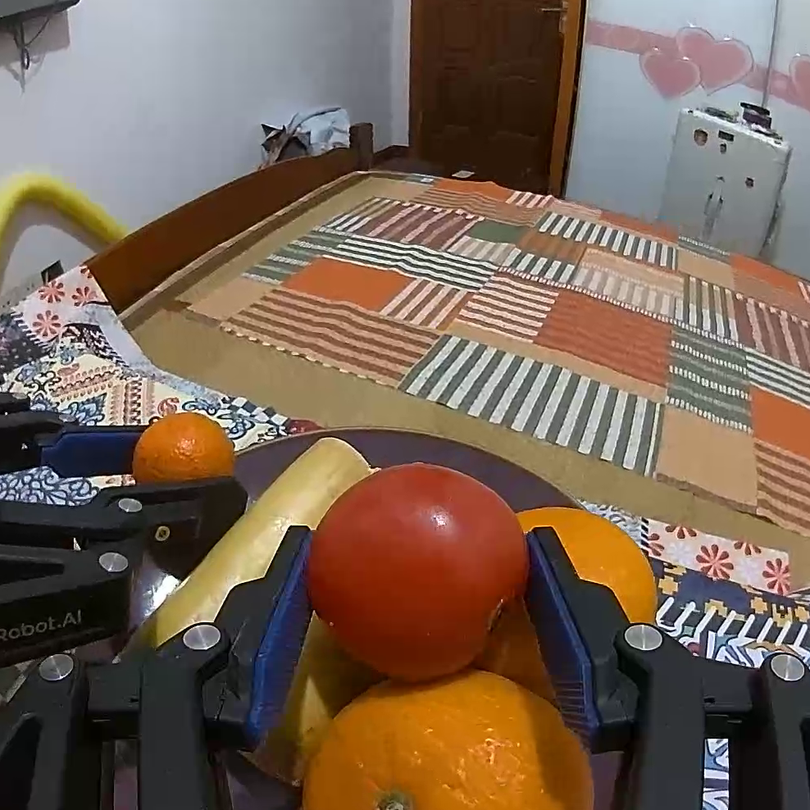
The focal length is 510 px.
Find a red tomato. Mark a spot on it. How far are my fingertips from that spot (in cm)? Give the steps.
Where the fingertips would meet: at (419, 559), depth ≈ 12.9 cm
Red tomato: at (414, 564), depth ≈ 9.1 cm
Forward = object depth - fingertip depth = 9.1 - 12.9 = -3.8 cm
Right of the fingertips ≈ -0.1 cm
Down from the fingertips ≈ -1.0 cm
Distance = √(forward² + right² + down²) = √((-3.8)² + (-0.1)² + (-1.0)²) = 3.9 cm
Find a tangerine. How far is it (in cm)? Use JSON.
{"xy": [451, 794], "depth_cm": 7.5}
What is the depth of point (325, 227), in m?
0.92
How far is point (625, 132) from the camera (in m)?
1.55
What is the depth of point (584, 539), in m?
0.13
